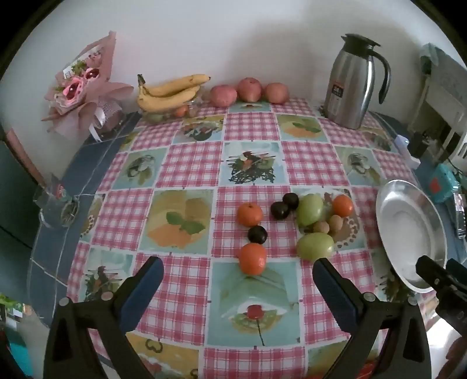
* **width of the orange at (252, 255):** 1.3 in
